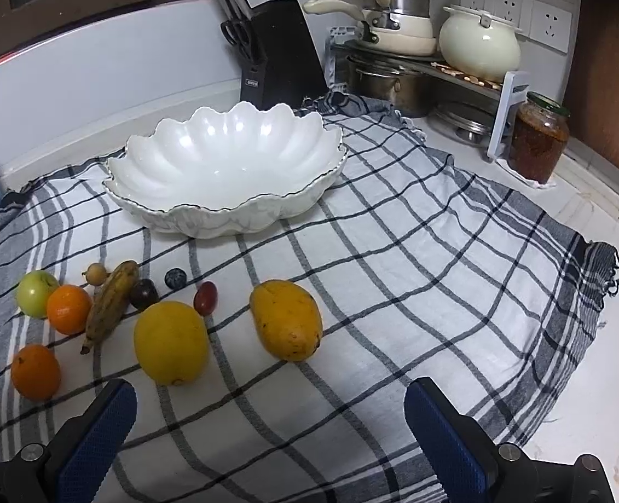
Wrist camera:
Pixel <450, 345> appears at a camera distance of 26 centimeters.
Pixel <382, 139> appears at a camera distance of 53 centimeters.
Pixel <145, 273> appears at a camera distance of 31 centimeters.
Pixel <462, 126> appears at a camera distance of 53 centimeters.
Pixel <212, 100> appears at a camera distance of 61 centimeters.
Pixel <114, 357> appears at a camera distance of 24 centimeters.
